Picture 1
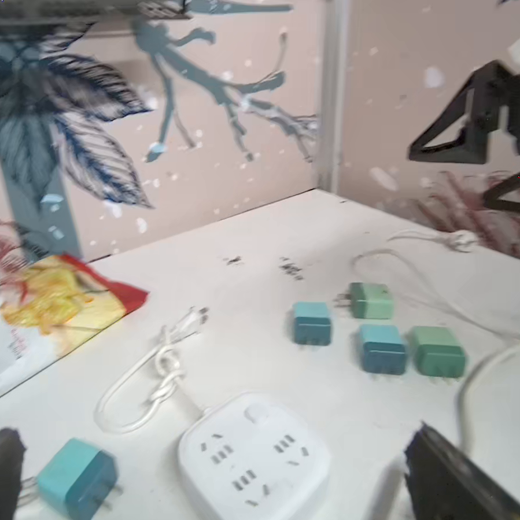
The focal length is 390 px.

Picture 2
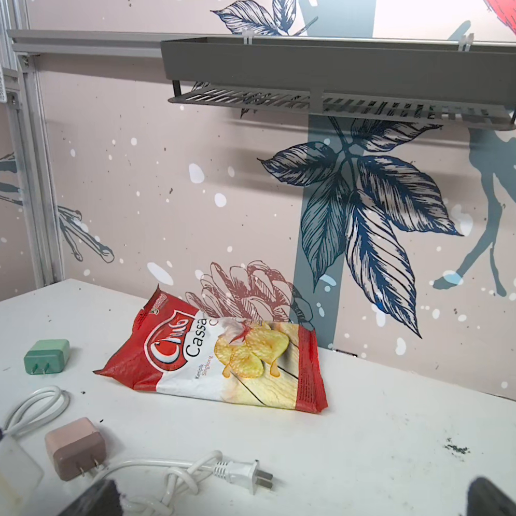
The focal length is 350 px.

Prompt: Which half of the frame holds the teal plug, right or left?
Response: left

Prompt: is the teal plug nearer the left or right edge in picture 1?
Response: left

